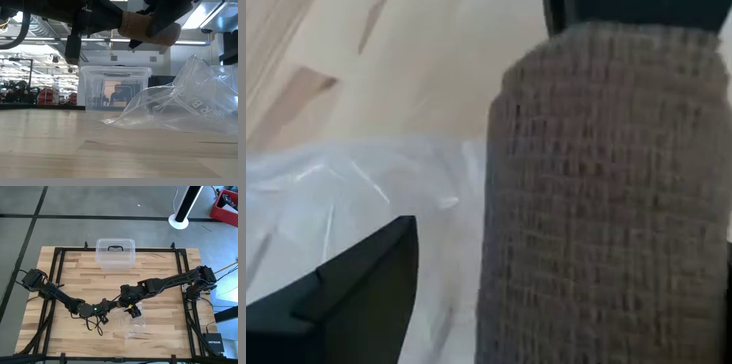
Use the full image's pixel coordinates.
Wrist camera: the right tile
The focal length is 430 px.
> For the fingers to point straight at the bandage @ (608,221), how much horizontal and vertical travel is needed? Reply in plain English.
0.5 cm to the right and 2.9 cm up, then it's aligned.
